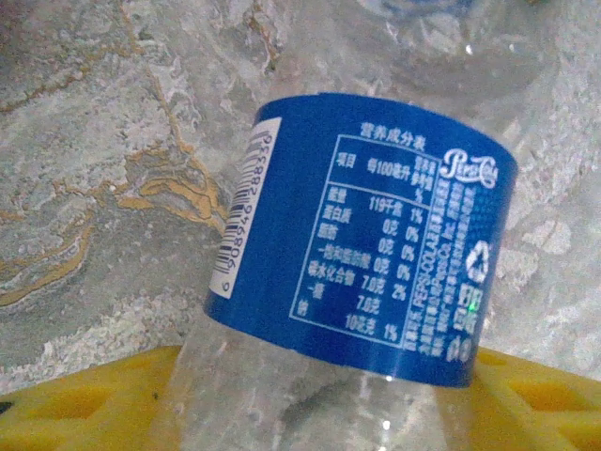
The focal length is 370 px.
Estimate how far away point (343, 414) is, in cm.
11.0
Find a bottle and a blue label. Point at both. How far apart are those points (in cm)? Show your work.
Bottle: pixel (336, 343), depth ≈ 5.3 cm
Blue label: pixel (360, 248), depth ≈ 5.4 cm
Offset across the image ≈ 1.4 cm
Depth offset = 5.4 − 5.3 = 0.1 cm
Total distance = √(offset across the image² + depth offset²) = √(1.4² + 0.1²) = 1.4 cm
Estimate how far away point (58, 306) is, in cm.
10.4
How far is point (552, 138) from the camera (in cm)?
12.3
